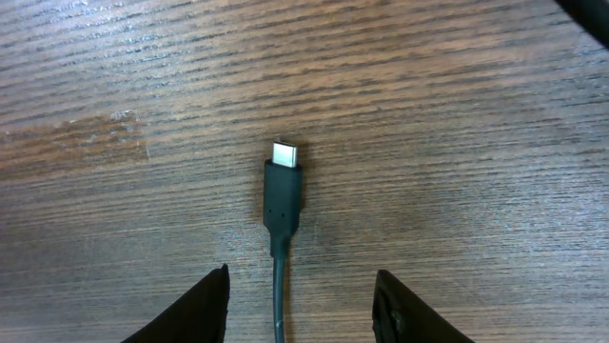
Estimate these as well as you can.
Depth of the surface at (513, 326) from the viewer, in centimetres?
11.8
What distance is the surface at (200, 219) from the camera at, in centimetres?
11.2
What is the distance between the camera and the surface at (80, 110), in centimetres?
9.9
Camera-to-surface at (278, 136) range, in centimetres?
9.6
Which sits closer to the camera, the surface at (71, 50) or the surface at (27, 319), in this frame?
surface at (71, 50)
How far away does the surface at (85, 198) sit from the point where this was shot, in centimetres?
11.3
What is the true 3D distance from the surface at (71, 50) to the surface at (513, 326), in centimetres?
18.1
